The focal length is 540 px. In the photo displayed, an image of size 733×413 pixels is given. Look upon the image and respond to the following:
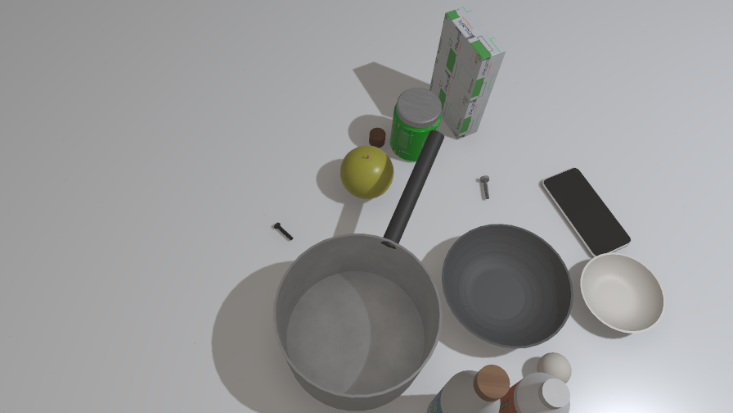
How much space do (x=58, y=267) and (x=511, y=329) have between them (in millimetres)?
644

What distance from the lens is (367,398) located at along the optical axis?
0.603 m

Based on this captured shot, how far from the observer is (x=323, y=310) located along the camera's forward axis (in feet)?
2.475

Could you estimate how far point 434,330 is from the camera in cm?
66.2

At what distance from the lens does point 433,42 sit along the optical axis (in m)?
1.018

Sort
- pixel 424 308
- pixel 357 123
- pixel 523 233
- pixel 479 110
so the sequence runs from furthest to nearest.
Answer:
pixel 357 123 → pixel 479 110 → pixel 523 233 → pixel 424 308

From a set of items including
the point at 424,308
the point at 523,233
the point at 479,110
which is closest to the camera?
the point at 424,308

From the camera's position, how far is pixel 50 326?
0.732 m

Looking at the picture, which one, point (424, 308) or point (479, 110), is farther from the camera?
point (479, 110)

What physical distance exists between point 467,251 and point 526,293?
0.103m

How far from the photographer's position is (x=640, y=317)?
0.762m

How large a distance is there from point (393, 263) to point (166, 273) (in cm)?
32.7

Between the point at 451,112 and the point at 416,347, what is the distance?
386 mm

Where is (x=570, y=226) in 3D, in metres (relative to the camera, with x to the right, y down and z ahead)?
(0.314, 0.031, 0.835)

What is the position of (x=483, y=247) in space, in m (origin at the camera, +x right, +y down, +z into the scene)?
(0.170, 0.059, 0.792)

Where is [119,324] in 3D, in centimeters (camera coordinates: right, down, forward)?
(-33.6, 16.1, 73.7)

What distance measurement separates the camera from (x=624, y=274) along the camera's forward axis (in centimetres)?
79.4

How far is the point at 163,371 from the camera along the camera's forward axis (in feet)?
2.328

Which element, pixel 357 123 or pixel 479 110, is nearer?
pixel 479 110

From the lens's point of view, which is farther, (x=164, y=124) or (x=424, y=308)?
(x=164, y=124)

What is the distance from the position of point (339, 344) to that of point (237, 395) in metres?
0.145

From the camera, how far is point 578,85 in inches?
38.59

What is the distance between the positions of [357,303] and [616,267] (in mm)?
383
